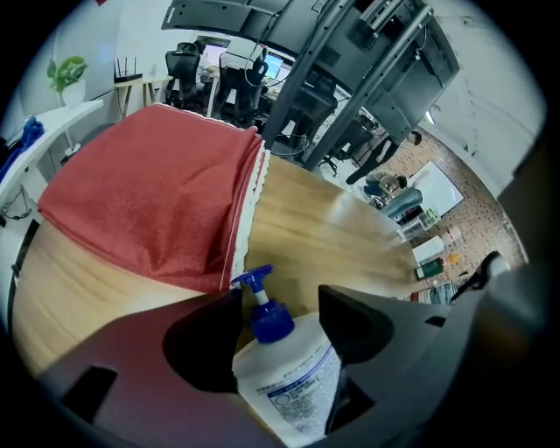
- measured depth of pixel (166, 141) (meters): 0.156
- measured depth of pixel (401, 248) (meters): 0.377
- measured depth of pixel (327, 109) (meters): 0.872
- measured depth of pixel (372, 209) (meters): 0.399
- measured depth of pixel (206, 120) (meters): 0.215
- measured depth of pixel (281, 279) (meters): 0.138
